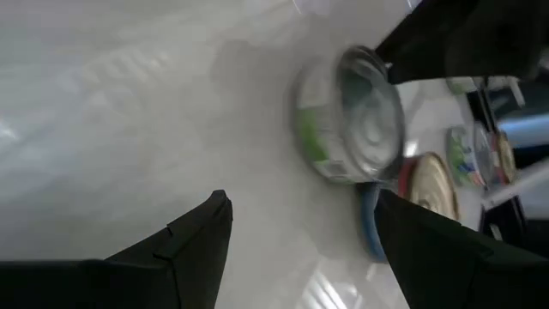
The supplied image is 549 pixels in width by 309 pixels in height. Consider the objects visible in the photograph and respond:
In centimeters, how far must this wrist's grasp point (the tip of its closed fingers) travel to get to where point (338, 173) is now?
6.8

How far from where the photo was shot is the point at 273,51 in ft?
0.554

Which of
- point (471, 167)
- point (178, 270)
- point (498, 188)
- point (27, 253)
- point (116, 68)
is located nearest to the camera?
point (178, 270)

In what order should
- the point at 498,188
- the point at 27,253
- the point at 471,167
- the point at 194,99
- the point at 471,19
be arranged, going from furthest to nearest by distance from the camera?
the point at 498,188
the point at 471,167
the point at 471,19
the point at 194,99
the point at 27,253

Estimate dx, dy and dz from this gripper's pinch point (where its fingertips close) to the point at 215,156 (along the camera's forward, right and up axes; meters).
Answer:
(0.022, -0.039, 0.019)

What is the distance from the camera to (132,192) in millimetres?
105

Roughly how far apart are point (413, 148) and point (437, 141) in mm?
83

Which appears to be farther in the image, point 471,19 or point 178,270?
point 471,19

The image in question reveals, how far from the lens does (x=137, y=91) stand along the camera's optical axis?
111mm

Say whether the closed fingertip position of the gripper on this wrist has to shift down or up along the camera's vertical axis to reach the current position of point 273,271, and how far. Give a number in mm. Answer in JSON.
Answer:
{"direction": "down", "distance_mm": 41}

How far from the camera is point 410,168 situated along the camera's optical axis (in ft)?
0.612

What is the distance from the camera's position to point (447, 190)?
0.220 metres

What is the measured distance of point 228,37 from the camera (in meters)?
0.147

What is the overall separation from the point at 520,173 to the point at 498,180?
0.104 metres

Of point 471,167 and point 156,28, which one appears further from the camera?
point 471,167

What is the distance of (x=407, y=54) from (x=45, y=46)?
0.186m

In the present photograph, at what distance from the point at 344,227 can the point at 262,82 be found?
11.1 centimetres

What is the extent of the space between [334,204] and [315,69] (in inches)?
3.56

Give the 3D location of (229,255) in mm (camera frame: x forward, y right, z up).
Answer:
(129, -22, -46)

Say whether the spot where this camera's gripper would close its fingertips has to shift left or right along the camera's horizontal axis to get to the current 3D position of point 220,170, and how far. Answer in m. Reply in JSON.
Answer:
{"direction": "left", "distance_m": 0.037}

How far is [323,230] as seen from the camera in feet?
0.580

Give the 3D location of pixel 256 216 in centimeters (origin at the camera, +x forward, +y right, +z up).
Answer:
(14.3, -1.1, -3.1)

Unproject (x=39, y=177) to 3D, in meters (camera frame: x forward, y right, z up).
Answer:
(0.087, -0.075, -0.006)

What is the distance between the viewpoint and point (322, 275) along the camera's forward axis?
17.0 centimetres

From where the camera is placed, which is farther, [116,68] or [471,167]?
[471,167]

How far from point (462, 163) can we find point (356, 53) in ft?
0.884

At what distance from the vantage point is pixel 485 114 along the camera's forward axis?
0.499 m
